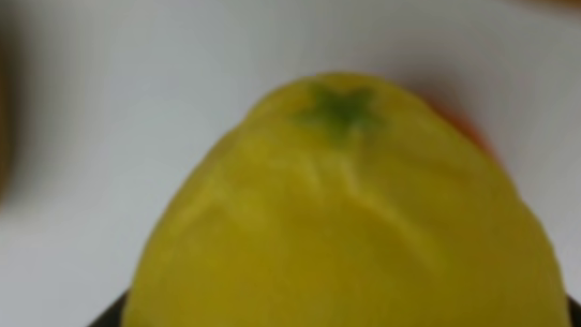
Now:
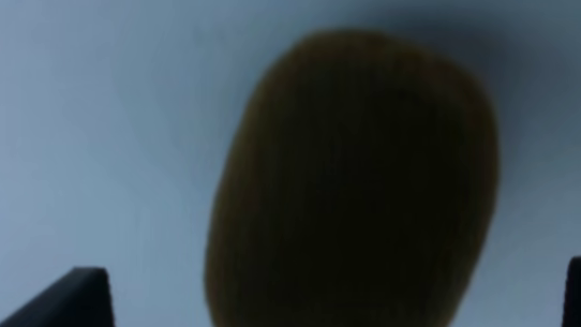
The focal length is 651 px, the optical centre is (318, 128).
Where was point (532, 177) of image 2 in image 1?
[126, 72]
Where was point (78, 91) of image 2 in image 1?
out of view
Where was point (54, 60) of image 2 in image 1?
out of view
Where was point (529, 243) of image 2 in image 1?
[141, 127]
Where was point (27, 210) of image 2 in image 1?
out of view
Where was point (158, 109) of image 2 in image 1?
out of view
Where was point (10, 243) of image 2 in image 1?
out of view
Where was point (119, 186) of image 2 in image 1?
out of view
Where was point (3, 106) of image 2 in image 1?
out of view
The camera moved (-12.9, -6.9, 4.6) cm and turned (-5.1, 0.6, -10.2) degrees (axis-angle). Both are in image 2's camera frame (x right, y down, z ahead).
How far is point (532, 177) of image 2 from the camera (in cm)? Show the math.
Match in image 1: (126, 72)
Lens distortion: small
Corrected for the turn = (126, 72) rotated by (5.1, -0.6, 10.2) degrees = (134, -21)
Disparity in x = 134 - 532 = -398 px
Pixels from centre = 134 - 318 = -184 px
Depth = (focal length · move right - pixels from centre · move ahead) / disparity = (651 · (-12.9) - (-184) · 4.6) / (-398) = (-8397.9 - (-846.4)) / (-398) = -7551.5 / (-398) = 19.0 cm
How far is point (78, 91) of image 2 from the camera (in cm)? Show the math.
Match in image 1: out of view, so can't triangulate
Depth by eye ≈ 18.7 cm
